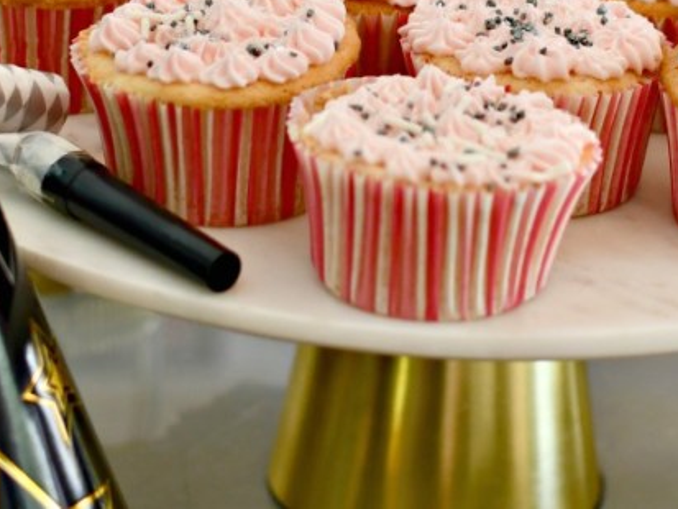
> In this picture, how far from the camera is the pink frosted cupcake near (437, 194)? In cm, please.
65.5 centimetres
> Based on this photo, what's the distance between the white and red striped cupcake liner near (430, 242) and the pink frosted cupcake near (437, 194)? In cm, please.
1.6 centimetres
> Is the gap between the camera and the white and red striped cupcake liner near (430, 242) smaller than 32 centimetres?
No
